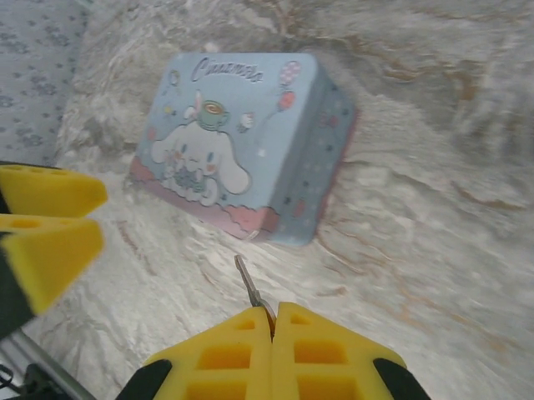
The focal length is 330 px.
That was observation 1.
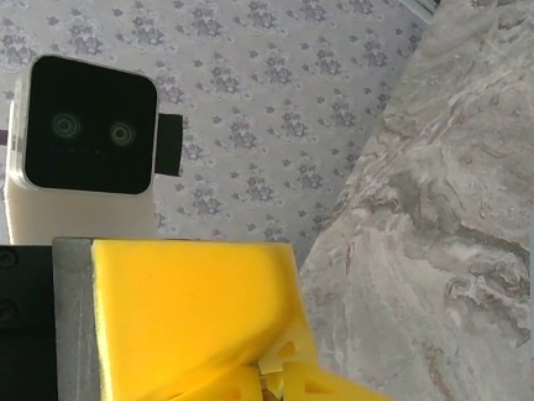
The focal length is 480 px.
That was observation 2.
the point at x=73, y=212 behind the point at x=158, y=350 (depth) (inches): 3
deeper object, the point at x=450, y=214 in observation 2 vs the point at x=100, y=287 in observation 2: point at x=450, y=214 in observation 2
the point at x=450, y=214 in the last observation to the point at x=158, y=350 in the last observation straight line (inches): 18
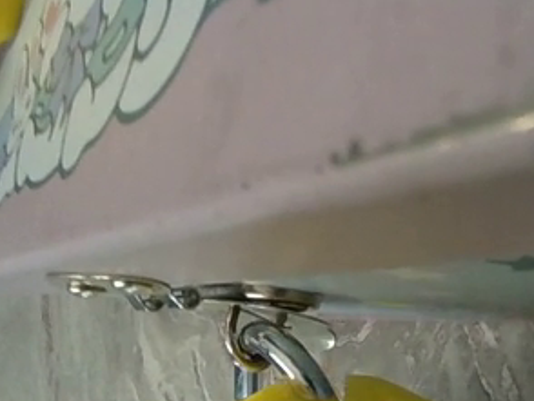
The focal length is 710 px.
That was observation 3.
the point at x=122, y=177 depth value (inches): 3
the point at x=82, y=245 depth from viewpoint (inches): 3
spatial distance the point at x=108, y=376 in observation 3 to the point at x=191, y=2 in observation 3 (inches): 9
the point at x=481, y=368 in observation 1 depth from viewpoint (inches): 7
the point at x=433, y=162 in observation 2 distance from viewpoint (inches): 22
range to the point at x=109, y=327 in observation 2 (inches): 3
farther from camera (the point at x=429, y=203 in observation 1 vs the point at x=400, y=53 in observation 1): point at x=400, y=53 in observation 1
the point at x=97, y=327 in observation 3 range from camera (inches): 11
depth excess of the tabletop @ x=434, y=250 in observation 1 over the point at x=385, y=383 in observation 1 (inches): 6
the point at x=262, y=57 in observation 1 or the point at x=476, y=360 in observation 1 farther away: point at x=262, y=57 in observation 1
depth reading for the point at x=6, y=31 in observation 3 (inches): 5
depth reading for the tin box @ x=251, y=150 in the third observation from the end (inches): 9
